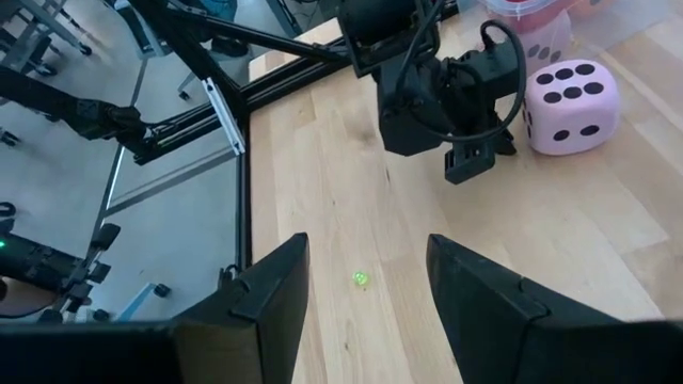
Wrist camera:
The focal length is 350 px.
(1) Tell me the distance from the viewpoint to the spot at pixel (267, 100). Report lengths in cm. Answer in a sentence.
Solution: From the viewpoint of this photo, the spot at pixel (267, 100) is 70.9cm away.
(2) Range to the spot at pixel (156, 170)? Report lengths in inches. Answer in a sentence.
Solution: The range from the camera to the spot at pixel (156, 170) is 88.9in.
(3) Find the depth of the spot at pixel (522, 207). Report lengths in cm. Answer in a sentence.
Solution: Relative to the camera, the spot at pixel (522, 207) sits at a depth of 40.0cm.
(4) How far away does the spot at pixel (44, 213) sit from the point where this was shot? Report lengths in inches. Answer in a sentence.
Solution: The camera sees the spot at pixel (44, 213) at a depth of 102.4in.
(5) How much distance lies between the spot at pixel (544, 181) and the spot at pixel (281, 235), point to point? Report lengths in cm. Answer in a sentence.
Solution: In the real scene, the spot at pixel (544, 181) and the spot at pixel (281, 235) are separated by 35.9cm, point to point.
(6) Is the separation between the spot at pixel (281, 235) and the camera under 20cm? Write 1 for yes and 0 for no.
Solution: 0
